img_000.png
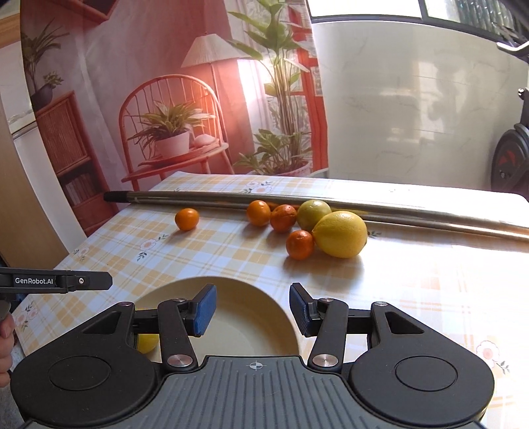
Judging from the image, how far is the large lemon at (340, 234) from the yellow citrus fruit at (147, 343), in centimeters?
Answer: 23.3 cm
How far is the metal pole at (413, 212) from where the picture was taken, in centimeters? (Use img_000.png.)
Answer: 29.0 cm
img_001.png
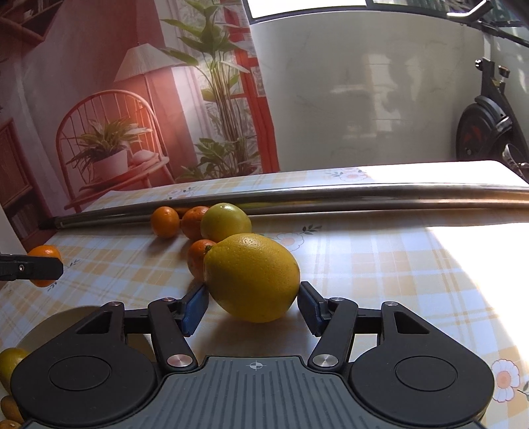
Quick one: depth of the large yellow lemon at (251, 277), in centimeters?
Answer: 12.4 cm
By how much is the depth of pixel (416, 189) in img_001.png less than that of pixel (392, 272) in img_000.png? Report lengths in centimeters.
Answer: 3.8 cm
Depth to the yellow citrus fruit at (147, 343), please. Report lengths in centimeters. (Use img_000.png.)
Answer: 21.3 cm
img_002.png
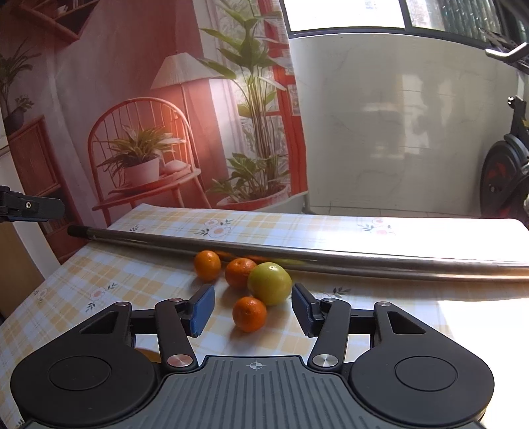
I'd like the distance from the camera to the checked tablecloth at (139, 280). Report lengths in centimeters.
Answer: 34.3 cm
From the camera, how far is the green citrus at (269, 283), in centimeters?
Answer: 24.9 cm
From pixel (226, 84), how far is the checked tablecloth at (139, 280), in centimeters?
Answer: 82.2 cm
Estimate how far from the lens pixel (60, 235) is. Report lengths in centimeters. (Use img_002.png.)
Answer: 80.6 cm
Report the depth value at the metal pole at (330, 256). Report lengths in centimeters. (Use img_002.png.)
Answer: 27.8 cm
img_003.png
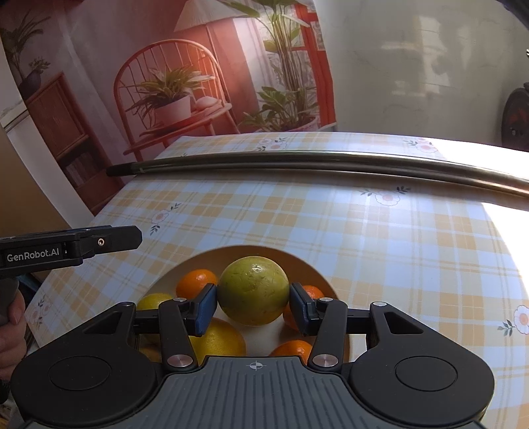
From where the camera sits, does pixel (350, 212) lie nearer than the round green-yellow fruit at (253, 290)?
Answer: No
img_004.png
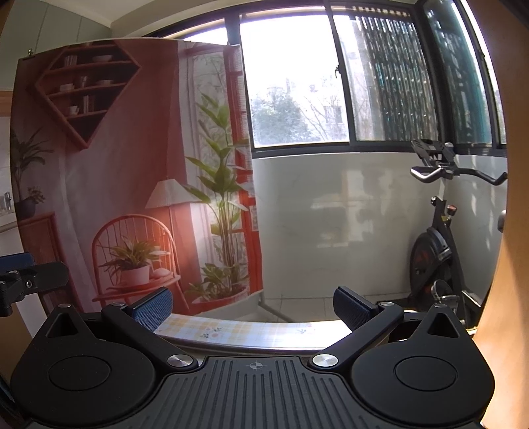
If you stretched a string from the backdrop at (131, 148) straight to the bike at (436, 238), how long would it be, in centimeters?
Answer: 153.6 cm
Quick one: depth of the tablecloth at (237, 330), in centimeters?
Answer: 69.1 cm
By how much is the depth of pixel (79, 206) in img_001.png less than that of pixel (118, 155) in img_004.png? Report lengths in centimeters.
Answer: 15.4 cm
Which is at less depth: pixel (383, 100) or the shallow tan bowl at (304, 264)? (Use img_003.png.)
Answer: The shallow tan bowl at (304, 264)
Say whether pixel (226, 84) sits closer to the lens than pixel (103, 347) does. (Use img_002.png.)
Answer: No
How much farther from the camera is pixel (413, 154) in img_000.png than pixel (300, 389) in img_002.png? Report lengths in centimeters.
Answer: 107.7 cm
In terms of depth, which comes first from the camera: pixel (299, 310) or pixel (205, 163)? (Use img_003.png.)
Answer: Pixel (299, 310)
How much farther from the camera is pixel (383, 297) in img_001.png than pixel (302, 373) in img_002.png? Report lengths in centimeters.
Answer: 10.3 cm
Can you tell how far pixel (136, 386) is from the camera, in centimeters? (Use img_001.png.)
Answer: 4.4 cm
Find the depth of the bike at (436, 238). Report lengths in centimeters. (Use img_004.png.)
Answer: 101.8 cm
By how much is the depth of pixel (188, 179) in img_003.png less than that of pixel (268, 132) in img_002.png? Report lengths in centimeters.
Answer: 56.7 cm
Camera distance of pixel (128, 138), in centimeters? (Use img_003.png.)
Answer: 83.1 cm
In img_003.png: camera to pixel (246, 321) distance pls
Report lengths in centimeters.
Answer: 13.7 cm
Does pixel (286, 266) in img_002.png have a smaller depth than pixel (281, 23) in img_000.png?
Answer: Yes
